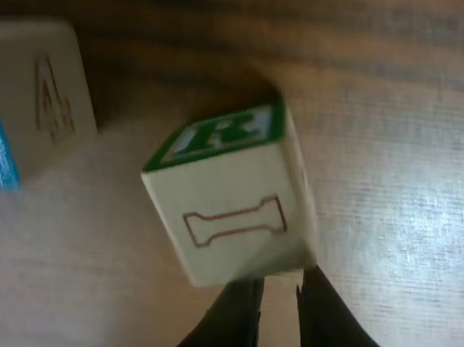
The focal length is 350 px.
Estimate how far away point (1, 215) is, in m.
0.11
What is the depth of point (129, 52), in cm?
8.8
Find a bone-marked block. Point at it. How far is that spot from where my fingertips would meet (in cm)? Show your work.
Where the fingertips would meet: pixel (277, 280), depth ≈ 9.5 cm
Bone-marked block: pixel (224, 173), depth ≈ 6.7 cm
Ahead = object depth - fingertip depth = 6.7 - 9.5 = -2.8 cm
Right of the fingertips ≈ -1.0 cm
Down from the fingertips ≈ -3.1 cm
Straight-line distance = √(ahead² + right² + down²) = √((-2.8)² + (-1.0)² + (-3.1)²) = 4.3 cm
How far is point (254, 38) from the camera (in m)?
0.09
